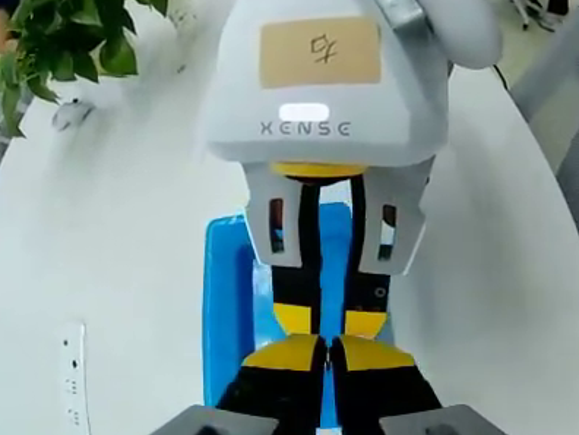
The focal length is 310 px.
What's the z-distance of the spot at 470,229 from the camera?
Measured from the camera, the spot at 470,229 is 25.4 cm away.
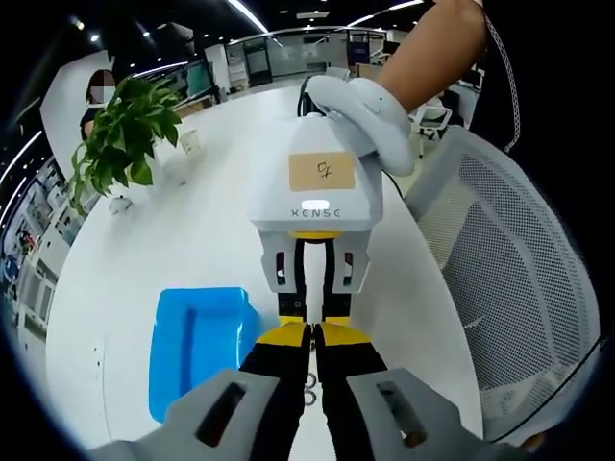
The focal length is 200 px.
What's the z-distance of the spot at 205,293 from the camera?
Measured from the camera, the spot at 205,293 is 19.2 cm away.
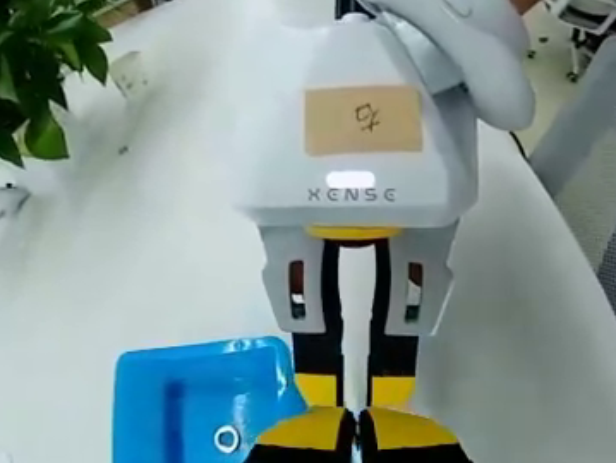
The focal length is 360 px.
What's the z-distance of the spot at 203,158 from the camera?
Measured from the camera, the spot at 203,158 is 41.2 cm away.
